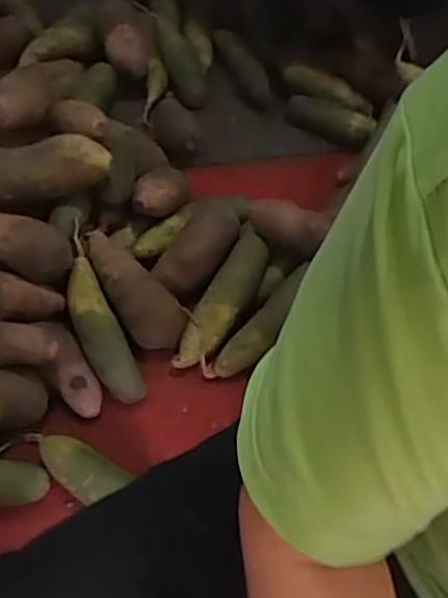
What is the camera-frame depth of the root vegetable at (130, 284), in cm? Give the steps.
Edge pixels: (86, 241), (180, 338)
Real size parallel to the image plane ≈ 19.0 cm
Size in the image = sqrt((180 - 86)^2 + (338 - 241)^2) = 135 px
Focal length ≈ 640 px
Depth = focal length * real size / size in the image = 640 * 19.0 / 135 = 90.1 cm
